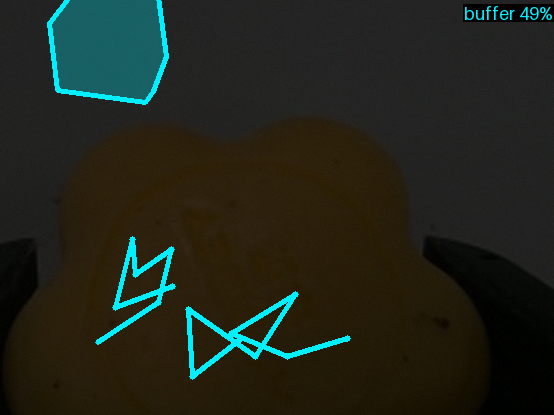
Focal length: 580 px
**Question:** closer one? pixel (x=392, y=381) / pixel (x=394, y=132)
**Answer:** Pixel (x=392, y=381)

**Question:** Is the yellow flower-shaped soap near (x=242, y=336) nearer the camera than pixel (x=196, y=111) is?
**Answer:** Yes

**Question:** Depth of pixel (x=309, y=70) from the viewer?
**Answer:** 14.9 cm

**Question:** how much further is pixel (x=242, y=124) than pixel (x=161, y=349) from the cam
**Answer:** 7.7 cm

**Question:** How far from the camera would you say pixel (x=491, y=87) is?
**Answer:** 15.5 cm

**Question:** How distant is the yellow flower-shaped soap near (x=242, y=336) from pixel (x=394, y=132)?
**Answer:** 9.3 cm

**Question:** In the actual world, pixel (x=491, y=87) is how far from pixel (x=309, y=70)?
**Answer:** 4.4 cm

